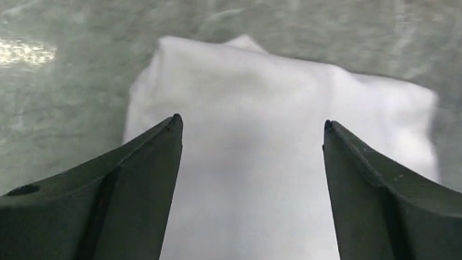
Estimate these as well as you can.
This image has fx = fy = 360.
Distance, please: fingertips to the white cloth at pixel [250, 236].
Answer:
12.0 centimeters in a straight line.
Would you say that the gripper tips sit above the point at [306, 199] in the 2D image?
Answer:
Yes.
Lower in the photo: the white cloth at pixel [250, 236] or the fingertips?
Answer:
In the photo, the white cloth at pixel [250, 236] appears lower than the fingertips.
